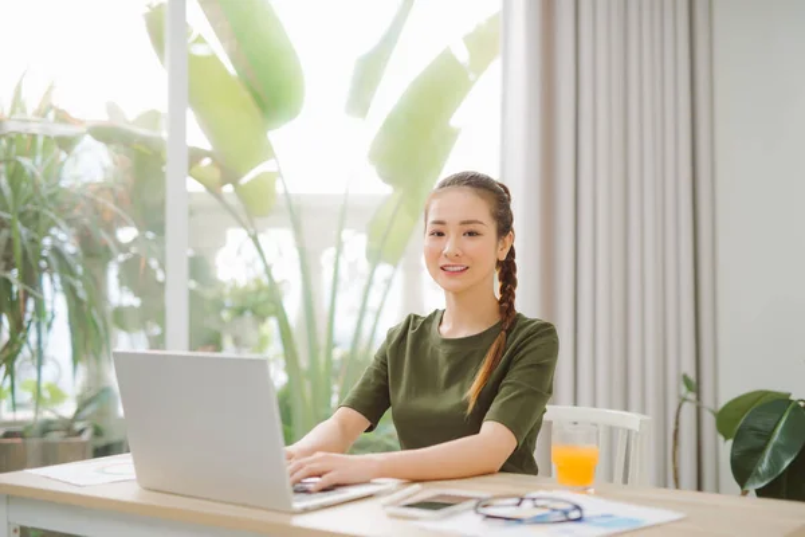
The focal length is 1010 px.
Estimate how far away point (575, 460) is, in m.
1.50
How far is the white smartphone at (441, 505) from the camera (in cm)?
131.2
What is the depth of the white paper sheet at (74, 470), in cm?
162.3
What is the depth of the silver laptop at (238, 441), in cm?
134.7
